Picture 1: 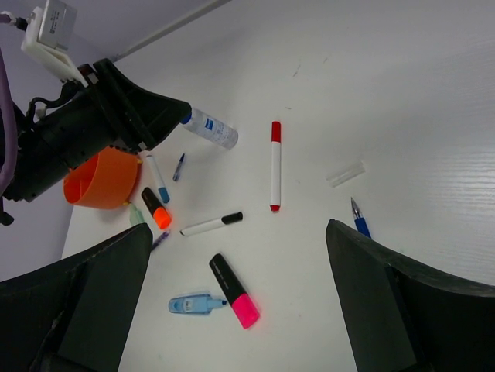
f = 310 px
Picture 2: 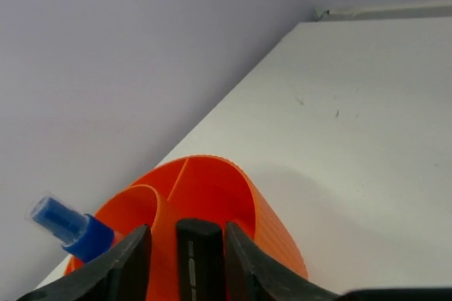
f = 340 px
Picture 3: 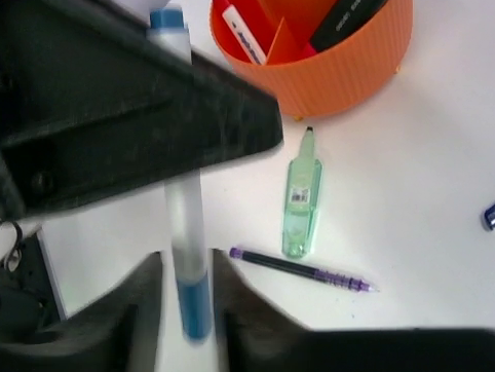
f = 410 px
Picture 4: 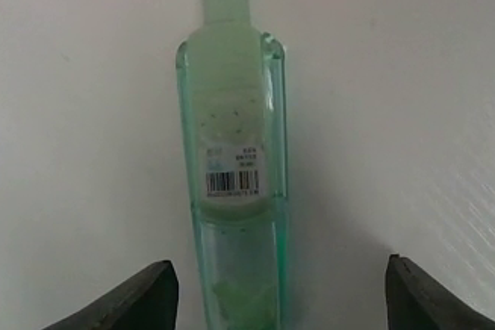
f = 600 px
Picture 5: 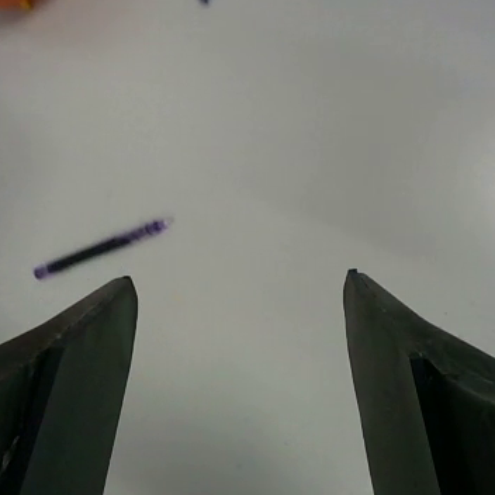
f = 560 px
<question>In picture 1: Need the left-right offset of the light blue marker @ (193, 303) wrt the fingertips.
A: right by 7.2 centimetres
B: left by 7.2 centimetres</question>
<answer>B</answer>
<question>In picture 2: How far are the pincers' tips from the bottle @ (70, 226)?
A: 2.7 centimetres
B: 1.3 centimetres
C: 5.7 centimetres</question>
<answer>C</answer>
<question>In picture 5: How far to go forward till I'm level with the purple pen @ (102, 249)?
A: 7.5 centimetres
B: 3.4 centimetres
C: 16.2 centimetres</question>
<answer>C</answer>
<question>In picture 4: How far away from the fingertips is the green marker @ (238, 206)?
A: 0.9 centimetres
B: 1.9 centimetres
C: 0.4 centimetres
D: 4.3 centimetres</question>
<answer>B</answer>
